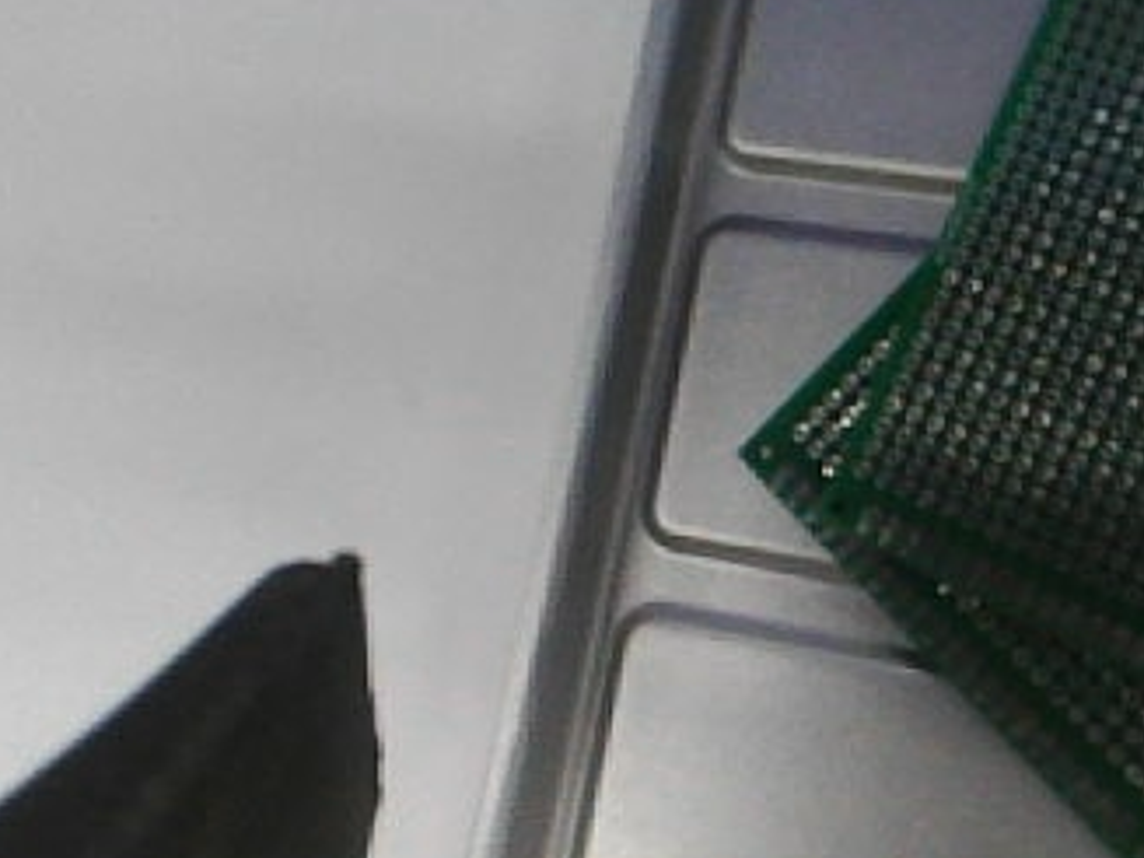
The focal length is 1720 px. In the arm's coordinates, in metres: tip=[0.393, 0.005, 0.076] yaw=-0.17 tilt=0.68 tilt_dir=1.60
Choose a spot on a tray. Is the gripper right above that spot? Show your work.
Tray: pixel (760, 852)
Going straight down, the gripper lands at: (907, 696)
Offset right in the image ≈ -0.017 m
Offset up in the image ≈ -0.015 m
Image right, in the arm's axes = (cos(yaw), sin(yaw)) = (cos(-0.17), sin(-0.17)) = (0.986, -0.169)
Image up, in the arm's axes = (-sin(yaw), cos(yaw)) = (0.169, 0.986)
Move = offset right × image right + offset up × image up = -0.017 × (0.986, -0.169) + (-0.015) × (0.169, 0.986) = (-0.019, -0.012) m
New position = tip + move = (0.393, 0.005) + (-0.019, -0.012) = (0.374, -0.007) m
Distance to move = √((-0.019)² + (-0.012)²) = 0.022 m
Lined up (within 0.02 m)? 0.022 ≥ 0.02, so no
